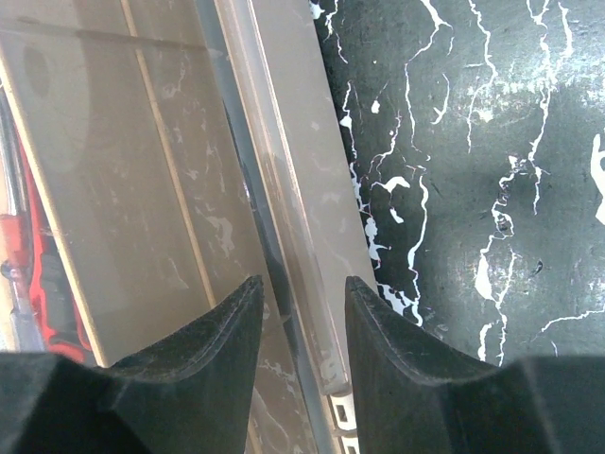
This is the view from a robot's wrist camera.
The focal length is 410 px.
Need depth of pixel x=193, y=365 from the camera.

71 mm

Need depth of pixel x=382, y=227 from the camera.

266 mm

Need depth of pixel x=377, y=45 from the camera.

241 mm

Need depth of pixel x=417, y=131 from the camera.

241 mm

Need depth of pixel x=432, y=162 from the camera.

241 mm

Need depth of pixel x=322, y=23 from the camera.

255 mm

